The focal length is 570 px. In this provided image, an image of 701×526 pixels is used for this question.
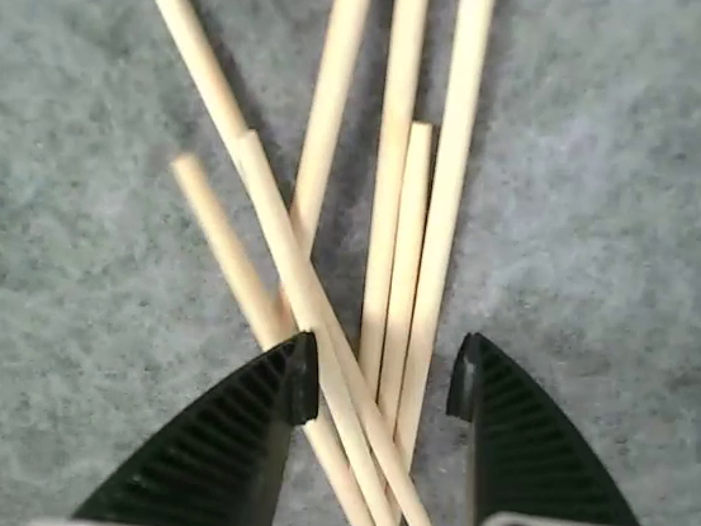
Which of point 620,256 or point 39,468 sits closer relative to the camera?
point 620,256

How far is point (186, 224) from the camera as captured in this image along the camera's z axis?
0.14 metres

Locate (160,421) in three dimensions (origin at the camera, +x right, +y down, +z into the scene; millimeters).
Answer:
(-56, 47, 170)

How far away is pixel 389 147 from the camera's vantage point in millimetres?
121

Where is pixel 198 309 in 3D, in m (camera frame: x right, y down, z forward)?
(-0.040, 0.012, 0.151)

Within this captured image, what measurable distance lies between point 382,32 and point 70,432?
0.485ft

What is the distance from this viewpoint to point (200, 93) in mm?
125

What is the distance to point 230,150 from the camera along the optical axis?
0.12 meters

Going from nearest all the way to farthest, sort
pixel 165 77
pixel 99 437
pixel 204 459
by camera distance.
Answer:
pixel 204 459
pixel 165 77
pixel 99 437

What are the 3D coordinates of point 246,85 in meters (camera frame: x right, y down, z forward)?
(-0.022, -0.038, 0.123)

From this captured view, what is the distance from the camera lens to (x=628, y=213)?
0.13 meters

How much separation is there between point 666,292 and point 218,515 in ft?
0.36

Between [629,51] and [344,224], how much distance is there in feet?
0.22

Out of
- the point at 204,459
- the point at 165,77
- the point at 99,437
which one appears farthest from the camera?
the point at 99,437

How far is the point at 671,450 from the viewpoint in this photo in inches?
6.13

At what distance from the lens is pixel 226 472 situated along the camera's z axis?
91mm

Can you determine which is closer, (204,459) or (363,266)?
(204,459)

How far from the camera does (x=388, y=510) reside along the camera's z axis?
0.16 m

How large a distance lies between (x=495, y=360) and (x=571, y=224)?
0.118ft

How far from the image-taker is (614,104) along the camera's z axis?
0.387ft

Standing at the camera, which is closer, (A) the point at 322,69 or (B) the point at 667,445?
(A) the point at 322,69

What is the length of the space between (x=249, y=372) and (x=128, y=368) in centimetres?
6.5

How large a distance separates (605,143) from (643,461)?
91 millimetres
